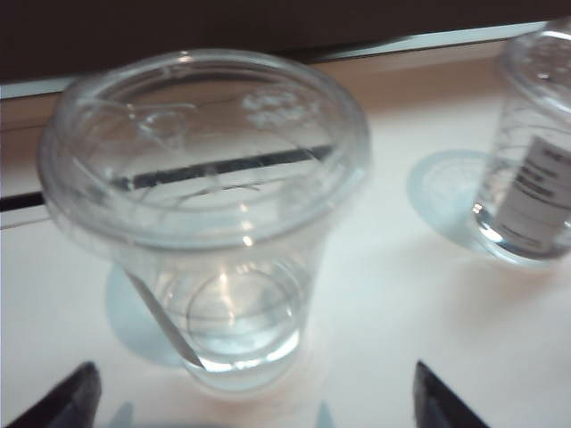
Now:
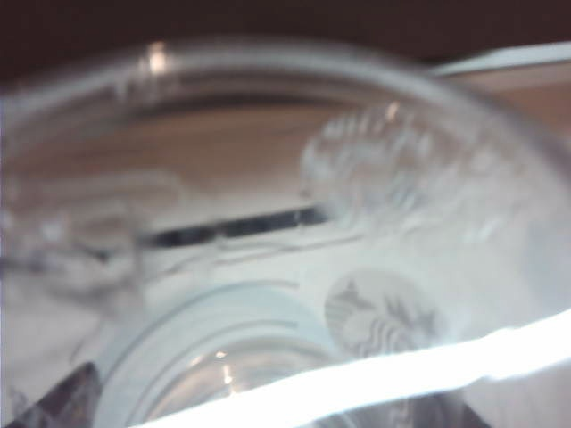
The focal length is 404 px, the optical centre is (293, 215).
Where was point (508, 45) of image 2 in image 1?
[420, 30]
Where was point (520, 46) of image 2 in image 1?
[430, 31]
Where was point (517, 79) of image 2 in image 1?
[428, 58]
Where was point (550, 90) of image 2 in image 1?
[451, 67]
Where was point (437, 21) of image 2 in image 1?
[360, 12]
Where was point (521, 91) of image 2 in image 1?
[429, 68]
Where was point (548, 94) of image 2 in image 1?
[449, 70]
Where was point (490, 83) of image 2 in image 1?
[405, 61]
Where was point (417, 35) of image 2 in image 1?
[345, 22]
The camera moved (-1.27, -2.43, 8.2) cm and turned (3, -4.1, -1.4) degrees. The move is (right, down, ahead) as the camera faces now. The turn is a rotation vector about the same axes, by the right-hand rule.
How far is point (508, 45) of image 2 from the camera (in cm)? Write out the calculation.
Same point in image 1: (420, 30)
Lens distortion: small
With the camera's turn undone = (420, 30) rotated by (-3, 4.1, 1.4) degrees = (454, 54)
Shift in x = 454 - 508 = -54 px
Pixels from centre = 454 - 293 = 161 px
Depth = (focal length * move right - pixels from centre * move ahead) / shift = (404 * (-1.27) - 161 * 8.2) / (-54) = (-513.08 - 1320.2) / (-54) = -1833.28 / (-54) = 33.9 cm
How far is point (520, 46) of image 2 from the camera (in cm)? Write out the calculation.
Same point in image 1: (430, 31)
Lens distortion: small
With the camera's turn undone = (430, 31) rotated by (-3, 4.1, 1.4) degrees = (464, 55)
Shift in x = 464 - 520 = -56 px
Pixels from centre = 464 - 293 = 171 px
Depth = (focal length * move right - pixels from centre * move ahead) / shift = (404 * (-1.27) - 171 * 8.2) / (-56) = (-513.08 - 1402.2) / (-56) = -1915.28 / (-56) = 34.2 cm
